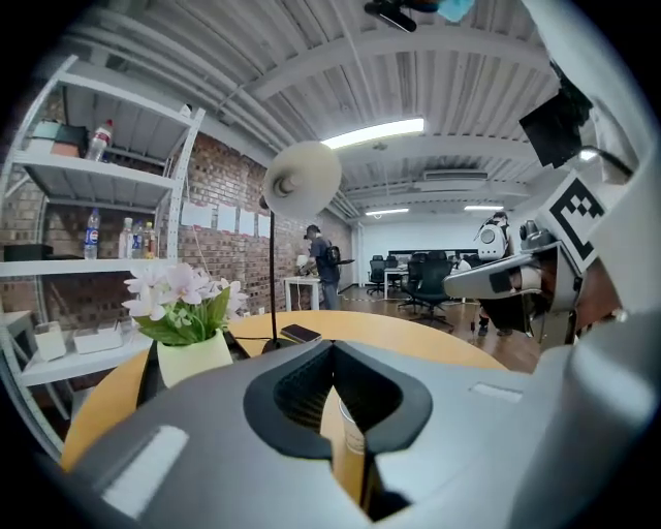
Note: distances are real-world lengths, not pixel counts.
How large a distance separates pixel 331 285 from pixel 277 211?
1.89 metres

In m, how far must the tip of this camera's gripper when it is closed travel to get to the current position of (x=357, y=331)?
0.48

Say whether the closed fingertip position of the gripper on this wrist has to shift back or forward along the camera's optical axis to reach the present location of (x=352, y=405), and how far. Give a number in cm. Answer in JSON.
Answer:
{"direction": "back", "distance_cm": 3.4}

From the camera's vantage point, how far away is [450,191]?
2922 mm

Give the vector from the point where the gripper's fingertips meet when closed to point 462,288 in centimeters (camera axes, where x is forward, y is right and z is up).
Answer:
(2.0, 12.9, 2.8)

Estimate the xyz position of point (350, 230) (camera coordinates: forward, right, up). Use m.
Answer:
(5.459, 0.791, 1.179)

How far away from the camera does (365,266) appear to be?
5172 mm

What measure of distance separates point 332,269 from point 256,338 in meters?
1.69

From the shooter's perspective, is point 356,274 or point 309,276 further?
point 356,274

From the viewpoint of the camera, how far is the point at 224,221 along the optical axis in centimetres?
141.0

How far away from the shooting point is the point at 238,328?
20.95 inches

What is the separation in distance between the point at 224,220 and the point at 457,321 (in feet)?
11.27

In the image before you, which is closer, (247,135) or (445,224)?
(247,135)

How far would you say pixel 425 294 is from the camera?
6.530 feet

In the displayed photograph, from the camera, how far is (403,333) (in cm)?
49.3

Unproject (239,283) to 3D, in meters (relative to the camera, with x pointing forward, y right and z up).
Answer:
(0.271, -0.171, -0.038)

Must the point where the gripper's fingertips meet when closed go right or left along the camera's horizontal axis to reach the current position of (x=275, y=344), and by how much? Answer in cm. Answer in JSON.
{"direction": "left", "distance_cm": 15.8}

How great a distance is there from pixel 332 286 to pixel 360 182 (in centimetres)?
270.9

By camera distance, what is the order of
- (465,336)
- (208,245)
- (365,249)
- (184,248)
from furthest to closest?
(365,249)
(465,336)
(208,245)
(184,248)

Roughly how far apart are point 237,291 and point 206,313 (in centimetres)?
7.7

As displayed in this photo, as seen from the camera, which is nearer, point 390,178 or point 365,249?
point 390,178

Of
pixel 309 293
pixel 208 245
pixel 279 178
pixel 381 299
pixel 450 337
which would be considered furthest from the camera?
pixel 381 299

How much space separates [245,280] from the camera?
5.427 ft

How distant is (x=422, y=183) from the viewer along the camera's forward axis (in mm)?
2664

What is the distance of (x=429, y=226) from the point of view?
4.16 meters

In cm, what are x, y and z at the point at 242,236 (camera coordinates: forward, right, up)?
(161.6, -97.8, 31.4)

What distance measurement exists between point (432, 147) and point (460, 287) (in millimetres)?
2811
